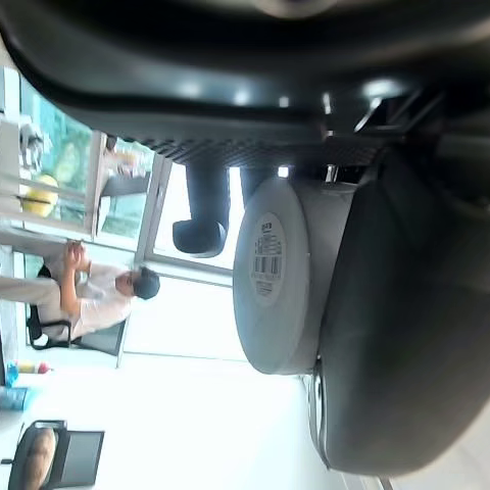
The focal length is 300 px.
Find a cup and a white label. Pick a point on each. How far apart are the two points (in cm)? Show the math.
Cup: pixel (278, 331), depth ~ 8.7 cm
White label: pixel (267, 260), depth ~ 9.3 cm
Difference across the image ~ 2.0 cm
Depth difference = 9.3 - 8.7 = 0.6 cm
Straight-line distance = sqrt(difference across the image**2 + depth difference**2) = sqrt(2.0**2 + 0.6**2) = 2.1 cm
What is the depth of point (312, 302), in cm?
7.6
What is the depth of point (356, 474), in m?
0.07
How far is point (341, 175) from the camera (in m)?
0.11
